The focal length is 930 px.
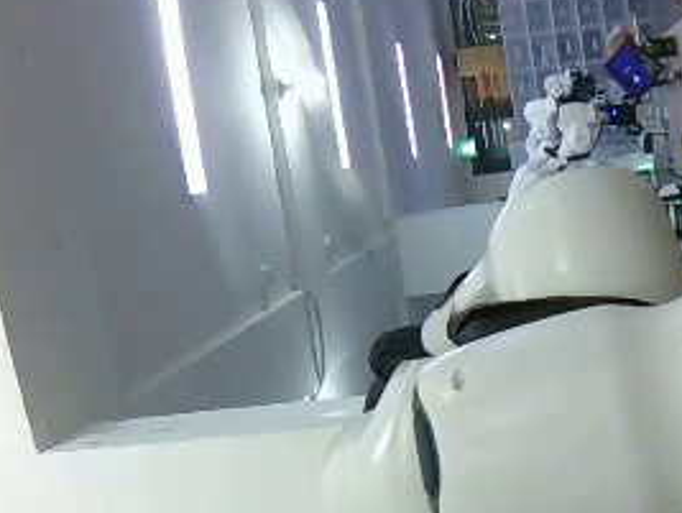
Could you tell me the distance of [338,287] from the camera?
4.53m

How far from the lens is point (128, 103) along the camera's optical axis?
2.98 m

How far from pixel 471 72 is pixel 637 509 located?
670.2 cm

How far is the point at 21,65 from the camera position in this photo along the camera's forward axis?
243.8 cm

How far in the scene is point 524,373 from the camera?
327 millimetres

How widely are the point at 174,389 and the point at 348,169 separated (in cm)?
214.8

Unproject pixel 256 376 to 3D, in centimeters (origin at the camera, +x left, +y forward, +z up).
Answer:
(33.1, 358.6, -46.3)

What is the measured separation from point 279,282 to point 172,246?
2.926 feet

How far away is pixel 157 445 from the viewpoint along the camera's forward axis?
6.884 ft

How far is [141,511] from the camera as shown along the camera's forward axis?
6.997 feet

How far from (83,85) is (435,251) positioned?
3.01m

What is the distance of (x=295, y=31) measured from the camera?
4.37 meters

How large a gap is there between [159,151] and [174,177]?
11.4 centimetres

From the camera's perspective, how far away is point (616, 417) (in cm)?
30.9

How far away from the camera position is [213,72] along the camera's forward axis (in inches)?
141.27

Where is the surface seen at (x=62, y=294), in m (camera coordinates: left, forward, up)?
(0.775, 2.503, -0.092)

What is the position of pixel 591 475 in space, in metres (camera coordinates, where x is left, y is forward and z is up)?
(-0.089, 0.313, -0.077)
